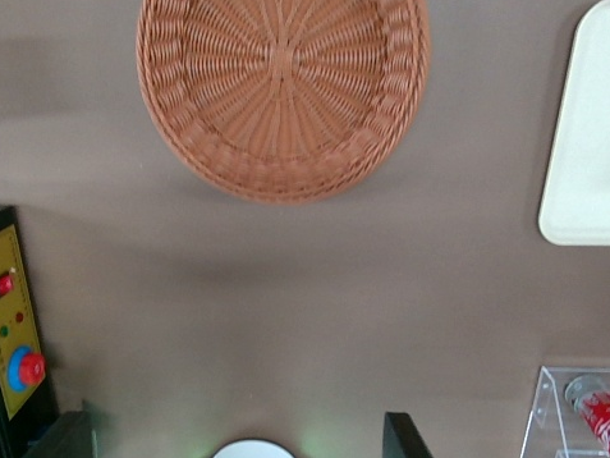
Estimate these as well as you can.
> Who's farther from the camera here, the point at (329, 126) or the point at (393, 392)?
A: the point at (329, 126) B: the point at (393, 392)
B
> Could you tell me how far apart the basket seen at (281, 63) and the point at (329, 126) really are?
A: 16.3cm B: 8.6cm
B
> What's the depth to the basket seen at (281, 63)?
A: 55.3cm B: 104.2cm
A
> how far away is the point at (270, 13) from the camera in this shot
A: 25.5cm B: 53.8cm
B
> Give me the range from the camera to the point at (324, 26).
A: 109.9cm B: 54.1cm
B
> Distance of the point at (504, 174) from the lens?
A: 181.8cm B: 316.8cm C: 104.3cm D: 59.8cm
D
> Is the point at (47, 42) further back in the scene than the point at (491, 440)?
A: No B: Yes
A
